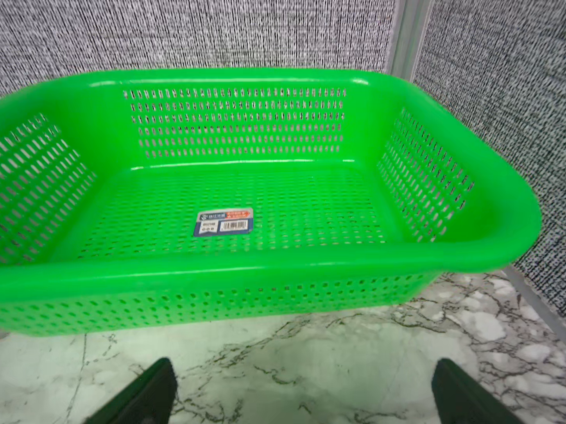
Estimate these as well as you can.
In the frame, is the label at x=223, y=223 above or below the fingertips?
Above
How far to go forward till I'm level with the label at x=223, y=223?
About 17.2 cm
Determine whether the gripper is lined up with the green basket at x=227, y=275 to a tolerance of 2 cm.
No
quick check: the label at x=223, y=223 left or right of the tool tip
Left
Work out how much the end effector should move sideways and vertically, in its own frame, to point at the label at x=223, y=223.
Left: 8.7 cm; down: 2.5 cm
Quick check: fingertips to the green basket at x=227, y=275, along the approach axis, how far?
About 2.8 cm
